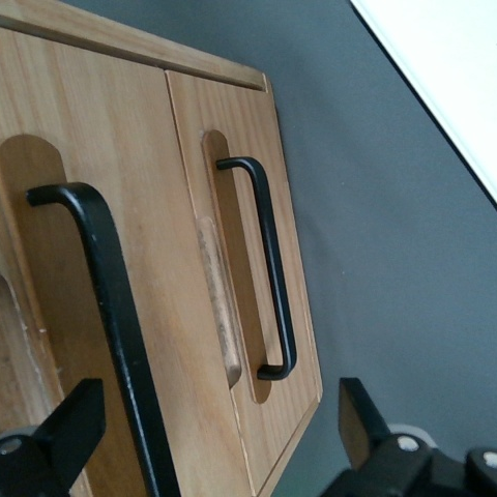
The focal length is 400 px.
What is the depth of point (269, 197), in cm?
28.9
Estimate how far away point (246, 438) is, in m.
0.295
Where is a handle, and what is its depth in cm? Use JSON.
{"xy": [86, 204], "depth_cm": 14.7}
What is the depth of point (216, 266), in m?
0.278
